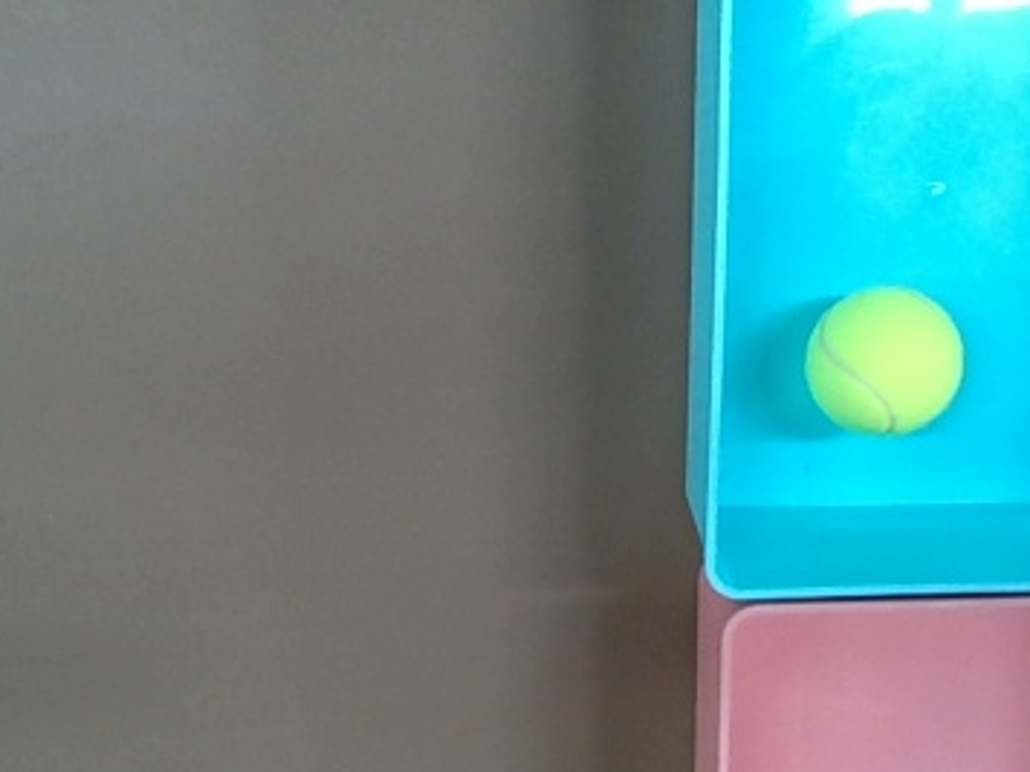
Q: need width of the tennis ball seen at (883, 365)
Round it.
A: Somewhere near 6 centimetres.
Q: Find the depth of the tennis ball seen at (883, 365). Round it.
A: I'd estimate 47 centimetres.
